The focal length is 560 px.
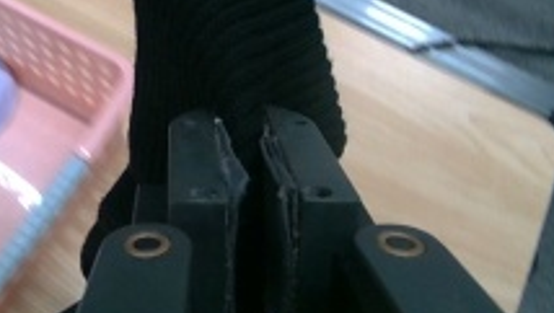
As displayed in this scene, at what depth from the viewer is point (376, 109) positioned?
0.435 m

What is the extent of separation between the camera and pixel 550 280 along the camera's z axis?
1.096m

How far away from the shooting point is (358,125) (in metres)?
0.426

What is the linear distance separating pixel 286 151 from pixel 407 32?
1196 mm

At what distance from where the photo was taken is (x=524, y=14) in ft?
4.397

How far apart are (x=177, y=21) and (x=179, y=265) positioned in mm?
48

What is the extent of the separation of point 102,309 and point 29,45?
13.00 inches

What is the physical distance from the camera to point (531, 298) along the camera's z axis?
3.522 feet

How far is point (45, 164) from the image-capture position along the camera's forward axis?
0.364 metres

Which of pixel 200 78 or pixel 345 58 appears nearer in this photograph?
pixel 200 78

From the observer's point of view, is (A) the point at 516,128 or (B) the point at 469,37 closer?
(A) the point at 516,128

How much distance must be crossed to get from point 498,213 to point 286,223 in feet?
1.221

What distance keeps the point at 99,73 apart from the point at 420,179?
234 millimetres

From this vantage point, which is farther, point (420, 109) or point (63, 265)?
point (420, 109)

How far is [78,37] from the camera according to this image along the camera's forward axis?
0.317m

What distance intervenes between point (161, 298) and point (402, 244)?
31 millimetres

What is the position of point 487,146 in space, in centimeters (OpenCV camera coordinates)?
(15.1, -0.9, 44.0)

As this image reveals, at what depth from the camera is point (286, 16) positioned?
0.340 ft

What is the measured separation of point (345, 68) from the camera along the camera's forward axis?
0.445m

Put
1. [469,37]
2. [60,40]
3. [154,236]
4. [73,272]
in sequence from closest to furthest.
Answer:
[154,236]
[60,40]
[73,272]
[469,37]

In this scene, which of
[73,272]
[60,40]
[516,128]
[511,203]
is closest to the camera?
[60,40]

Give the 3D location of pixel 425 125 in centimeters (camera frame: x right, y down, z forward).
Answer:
(10.7, -2.4, 43.7)

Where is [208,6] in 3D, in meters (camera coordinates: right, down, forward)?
(-0.012, -0.026, 0.096)
